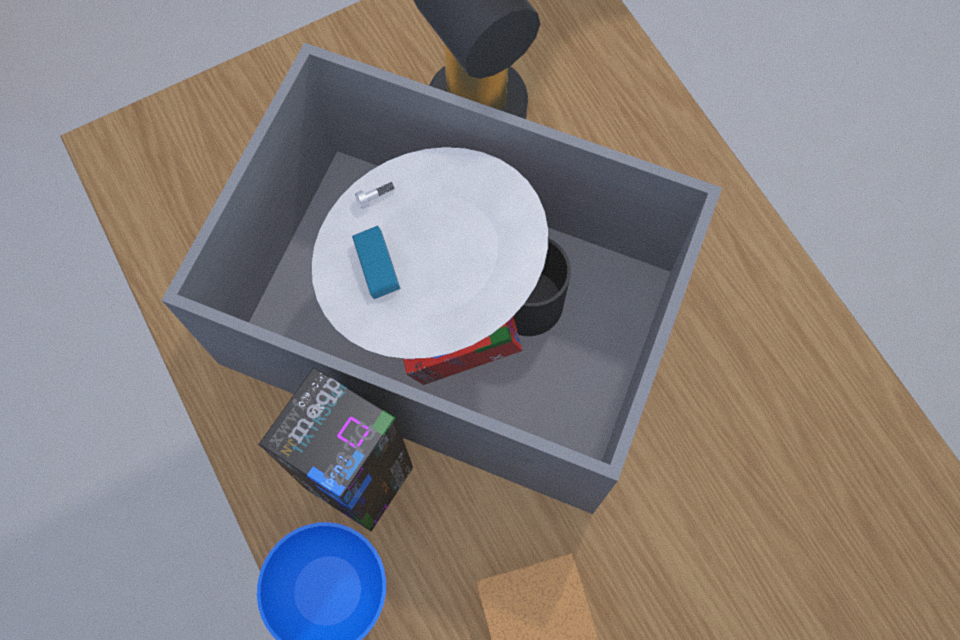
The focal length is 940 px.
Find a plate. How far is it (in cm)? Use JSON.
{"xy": [437, 250], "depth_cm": 80.2}
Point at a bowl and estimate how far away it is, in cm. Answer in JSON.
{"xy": [321, 585], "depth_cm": 82.9}
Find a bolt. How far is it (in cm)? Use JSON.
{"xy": [373, 194], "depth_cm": 82.2}
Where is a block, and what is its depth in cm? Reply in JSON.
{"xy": [376, 262], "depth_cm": 79.0}
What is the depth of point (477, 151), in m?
0.825
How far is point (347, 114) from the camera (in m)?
0.894
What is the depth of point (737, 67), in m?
2.015
